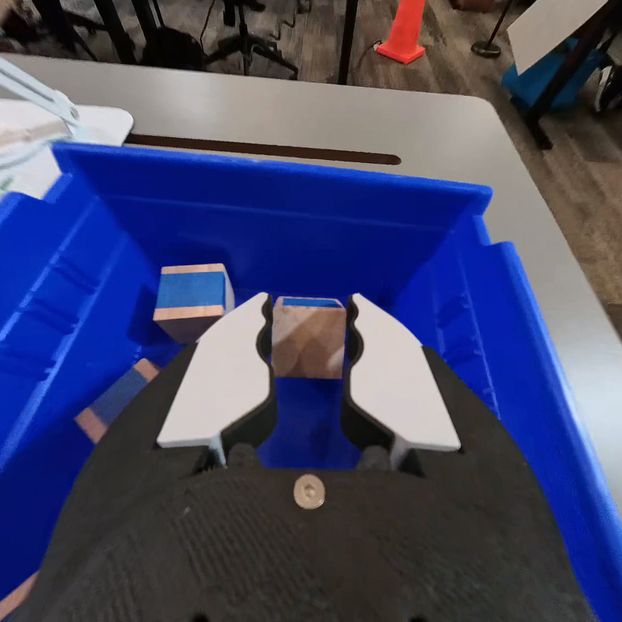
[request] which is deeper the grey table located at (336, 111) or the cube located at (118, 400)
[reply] The grey table
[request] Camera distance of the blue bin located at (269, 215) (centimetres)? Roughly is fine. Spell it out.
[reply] Fifteen centimetres
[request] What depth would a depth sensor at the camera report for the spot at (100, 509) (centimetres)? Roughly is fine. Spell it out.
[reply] Five centimetres
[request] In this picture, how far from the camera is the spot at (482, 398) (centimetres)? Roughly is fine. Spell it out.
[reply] Eleven centimetres
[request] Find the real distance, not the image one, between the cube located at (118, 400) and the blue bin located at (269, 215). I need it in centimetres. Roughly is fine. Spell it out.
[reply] Twelve centimetres
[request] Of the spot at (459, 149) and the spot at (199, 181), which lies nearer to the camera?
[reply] The spot at (199, 181)
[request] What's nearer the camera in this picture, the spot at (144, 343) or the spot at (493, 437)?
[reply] The spot at (493, 437)
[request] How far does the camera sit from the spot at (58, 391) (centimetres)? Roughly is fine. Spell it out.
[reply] Thirteen centimetres
